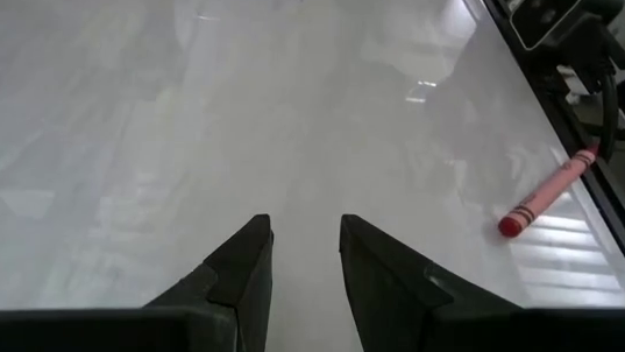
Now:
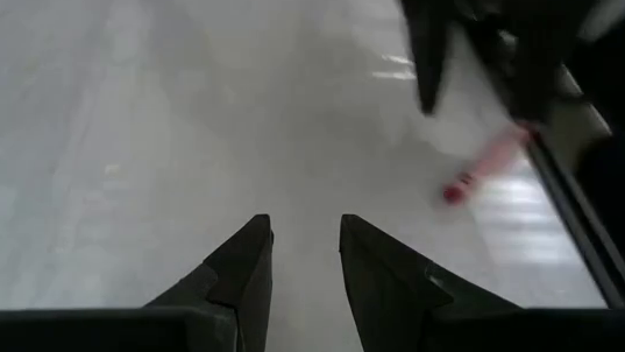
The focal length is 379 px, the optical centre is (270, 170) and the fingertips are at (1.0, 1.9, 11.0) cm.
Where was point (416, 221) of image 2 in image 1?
[460, 249]
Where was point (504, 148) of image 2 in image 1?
[559, 180]
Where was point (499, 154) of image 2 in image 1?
[554, 185]
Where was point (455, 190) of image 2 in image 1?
[508, 221]
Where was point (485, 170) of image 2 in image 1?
[539, 202]
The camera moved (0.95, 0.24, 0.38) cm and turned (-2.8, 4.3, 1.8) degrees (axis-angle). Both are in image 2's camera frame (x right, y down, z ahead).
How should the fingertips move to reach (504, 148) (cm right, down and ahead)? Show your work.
In image 1: (559, 180)
Lens distortion: small, but the point shifts too little to triangulate reliably
Depth ≈ 19.2 cm
Right of the camera = (x − centre x) × depth / focal length = (504 − 270) × 19.2 / 379 = 11.9 cm
Down from the camera = (y − centre y) × depth / focal length = (148 − 170) × 19.2 / 379 = -1.1 cm
Offset = (right, down, depth) − fingertips = (11.9, -1.1, 19.2) − (1.0, 1.9, 11.0) = (10.9, -3.0, 8.2) cm
Would the fingertips close on that exact spot? no
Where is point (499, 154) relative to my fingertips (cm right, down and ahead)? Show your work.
In image 1: (554, 185)
Lens distortion: small, but the point shifts too little to triangulate reliably
Depth ≈ 18.8 cm
Right of the camera = (x − centre x) × depth / focal length = (499 − 270) × 18.8 / 379 = 11.4 cm
Down from the camera = (y − centre y) × depth / focal length = (154 − 170) × 18.8 / 379 = -0.8 cm
Offset = (right, down, depth) − fingertips = (11.4, -0.8, 18.8) − (1.0, 1.9, 11.0) = (10.4, -2.7, 7.8) cm
Would the fingertips close on that exact spot? no
